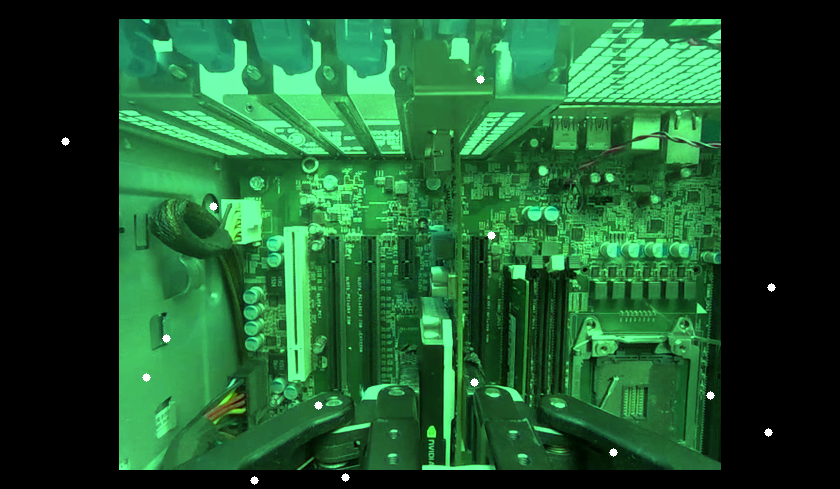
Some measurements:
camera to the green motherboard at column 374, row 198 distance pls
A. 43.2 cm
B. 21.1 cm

B

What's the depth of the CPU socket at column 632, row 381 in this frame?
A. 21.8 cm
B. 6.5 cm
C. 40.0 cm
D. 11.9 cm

A

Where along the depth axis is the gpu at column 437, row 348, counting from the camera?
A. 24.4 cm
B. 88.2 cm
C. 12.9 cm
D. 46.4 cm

C

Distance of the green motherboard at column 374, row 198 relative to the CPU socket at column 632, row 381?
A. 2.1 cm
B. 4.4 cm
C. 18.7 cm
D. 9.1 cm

C

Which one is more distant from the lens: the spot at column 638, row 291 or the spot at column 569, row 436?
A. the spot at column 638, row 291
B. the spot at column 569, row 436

A

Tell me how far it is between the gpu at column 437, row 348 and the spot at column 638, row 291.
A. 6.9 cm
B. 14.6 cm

B

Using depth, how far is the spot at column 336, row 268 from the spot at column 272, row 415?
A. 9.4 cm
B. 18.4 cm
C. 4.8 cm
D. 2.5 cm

A

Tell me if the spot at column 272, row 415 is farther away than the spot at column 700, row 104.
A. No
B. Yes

B

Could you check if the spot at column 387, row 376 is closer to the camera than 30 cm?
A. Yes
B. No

A

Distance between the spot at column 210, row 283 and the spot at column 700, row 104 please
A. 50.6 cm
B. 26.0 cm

B

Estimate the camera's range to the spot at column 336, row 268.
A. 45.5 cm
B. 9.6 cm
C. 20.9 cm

C

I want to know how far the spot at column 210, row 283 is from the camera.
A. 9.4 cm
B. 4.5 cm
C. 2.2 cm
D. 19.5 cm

D

